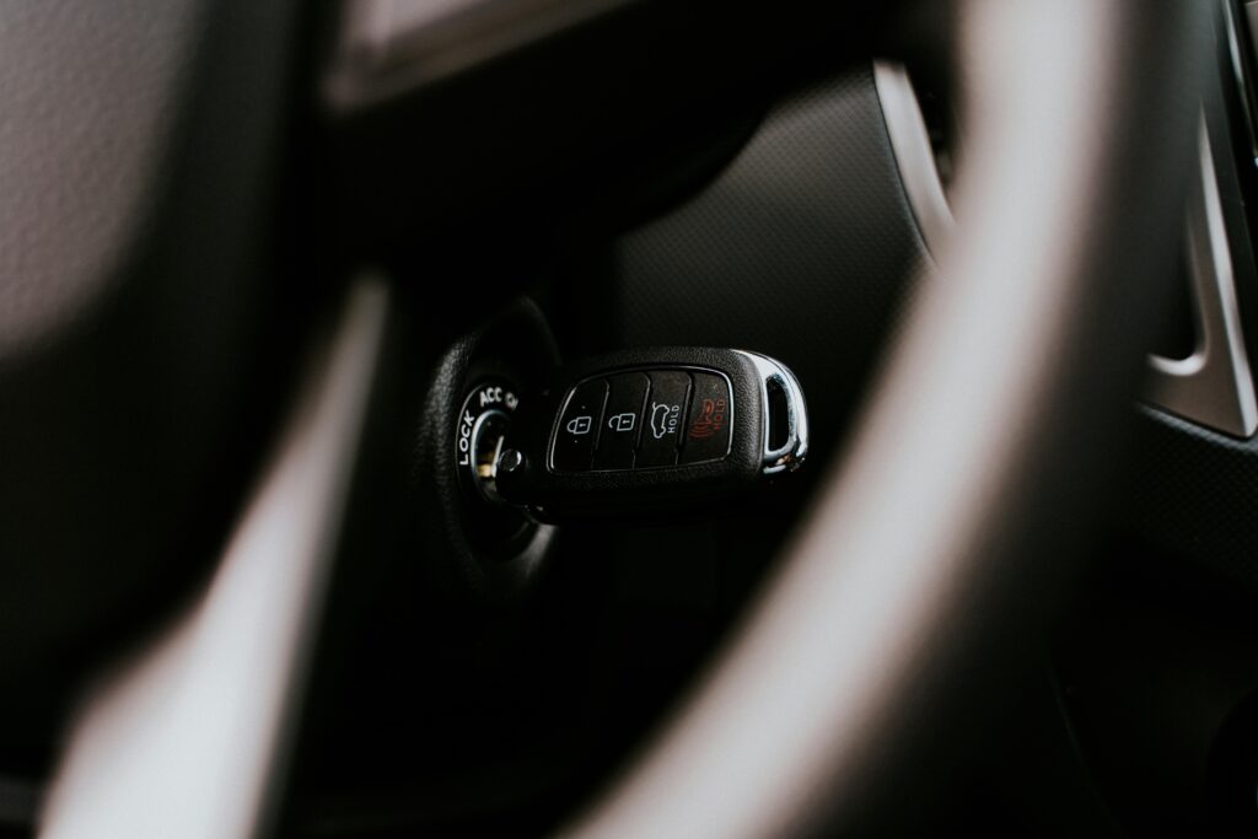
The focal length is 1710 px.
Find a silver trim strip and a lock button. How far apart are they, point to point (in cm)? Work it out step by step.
Silver trim strip: at (913, 155), depth ~ 51.2 cm
Lock button: at (580, 426), depth ~ 39.6 cm
Gap across the image ~ 12.6 cm
Depth gap = 51.2 - 39.6 = 11.6 cm
Straight-line distance = sqrt(gap across the image**2 + depth gap**2) = sqrt(12.6**2 + 11.6**2) = 17.1 cm
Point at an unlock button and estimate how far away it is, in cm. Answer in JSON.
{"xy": [622, 421], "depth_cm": 38.9}
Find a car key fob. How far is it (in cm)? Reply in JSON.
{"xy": [651, 433], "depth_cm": 38.2}
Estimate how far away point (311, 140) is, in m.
0.343
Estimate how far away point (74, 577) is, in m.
0.342
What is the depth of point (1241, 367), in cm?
53.1
